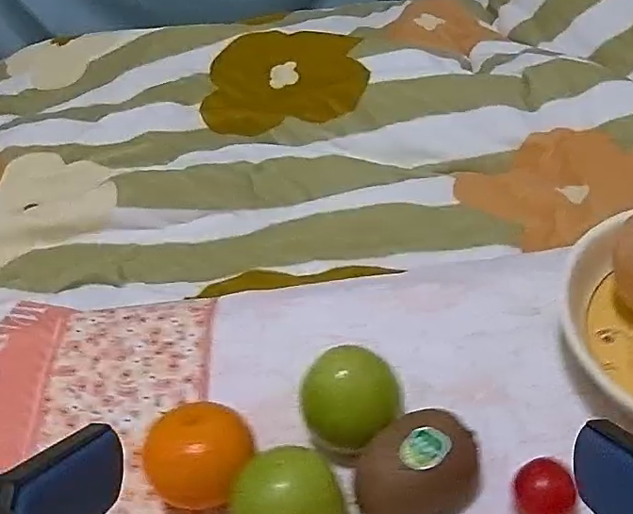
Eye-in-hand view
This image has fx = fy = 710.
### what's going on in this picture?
a gripper is over some toy-looking fruit on a pale cloth, with a bowl at the right and a striped, flowery fabric behind.

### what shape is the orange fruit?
round, like a ball

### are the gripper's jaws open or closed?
wide open

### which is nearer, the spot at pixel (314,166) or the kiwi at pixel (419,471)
kiwi at pixel (419,471)

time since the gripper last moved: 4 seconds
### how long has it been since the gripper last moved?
it's been 4 seconds since the gripper last moved.

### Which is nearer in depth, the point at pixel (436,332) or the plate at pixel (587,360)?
plate

